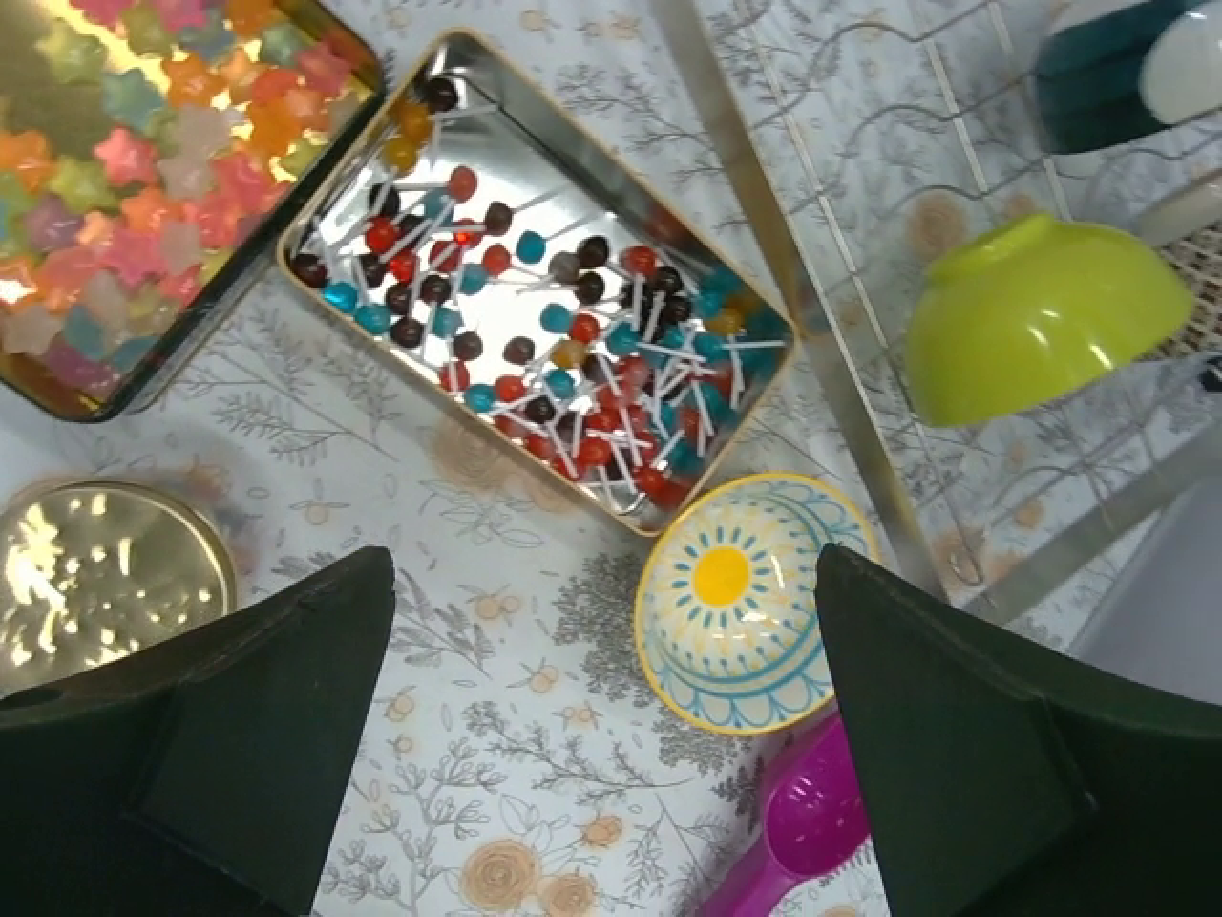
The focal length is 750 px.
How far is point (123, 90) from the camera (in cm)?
28.1
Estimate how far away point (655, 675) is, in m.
0.332
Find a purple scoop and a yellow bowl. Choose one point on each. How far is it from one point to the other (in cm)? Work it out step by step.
Purple scoop: at (816, 826), depth ≈ 39.9 cm
Yellow bowl: at (1045, 304), depth ≈ 27.5 cm
Gap in the image plane ≈ 25.7 cm
Depth gap = 39.9 − 27.5 = 12.4 cm
Distance = √(gap in the image plane² + depth gap²) = √(25.7² + 12.4²) = 28.5 cm
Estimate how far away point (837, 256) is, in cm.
38.2
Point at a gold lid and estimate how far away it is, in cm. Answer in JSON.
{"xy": [117, 568], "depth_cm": 25.2}
